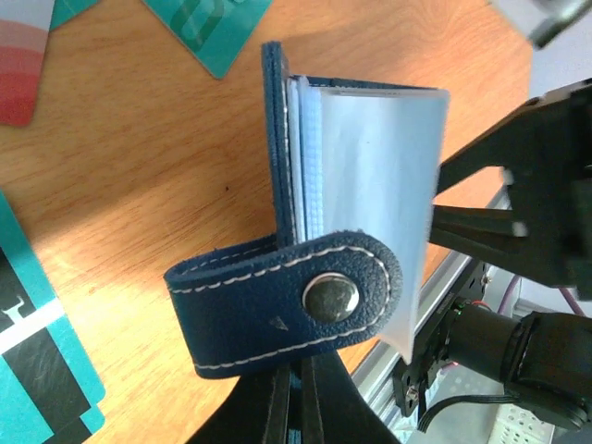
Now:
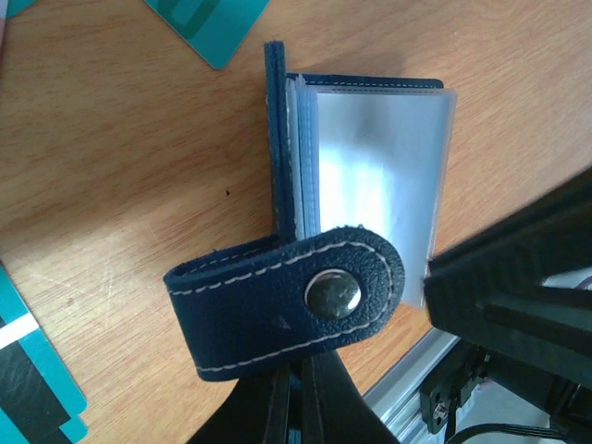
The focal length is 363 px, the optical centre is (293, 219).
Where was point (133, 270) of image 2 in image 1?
[147, 260]
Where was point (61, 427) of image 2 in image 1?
[81, 417]
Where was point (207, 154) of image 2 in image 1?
[210, 153]
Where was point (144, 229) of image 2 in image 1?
[157, 221]
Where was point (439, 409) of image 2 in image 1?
[410, 391]
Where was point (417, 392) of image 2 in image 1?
[390, 377]
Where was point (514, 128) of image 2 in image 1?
[454, 133]
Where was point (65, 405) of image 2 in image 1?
[86, 394]
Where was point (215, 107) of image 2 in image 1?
[216, 111]
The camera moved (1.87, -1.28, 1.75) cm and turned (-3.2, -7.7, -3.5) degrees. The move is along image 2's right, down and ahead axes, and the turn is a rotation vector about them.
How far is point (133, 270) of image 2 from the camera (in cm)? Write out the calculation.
Match in image 1: (147, 260)
Lens distortion: small
With the camera's turn undone = (147, 260) rotated by (3.2, 7.7, 3.5) degrees = (200, 231)
Disparity in x = 200 − 133 = 67 px
Pixels from centre = 200 − 293 = -93 px
Depth = (focal length × move right − pixels from centre × move ahead) / disparity = (363 × 1.87 − (-93) × 1.75) / 67 = (678.81 − (-162.75)) / 67 = 841.56 / 67 = 12.6 cm
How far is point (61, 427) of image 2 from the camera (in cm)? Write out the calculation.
Match in image 1: (81, 417)
Lens distortion: small
With the camera's turn undone = (81, 417) rotated by (3.2, 7.7, 3.5) degrees = (137, 369)
Disparity in x = 137 − 61 = 76 px
Pixels from centre = 137 − 293 = -156 px
Depth = (focal length × move right − pixels from centre × move ahead) / disparity = (363 × 1.87 − (-156) × 1.75) / 76 = (678.81 − (-273)) / 76 = 951.81 / 76 = 12.5 cm
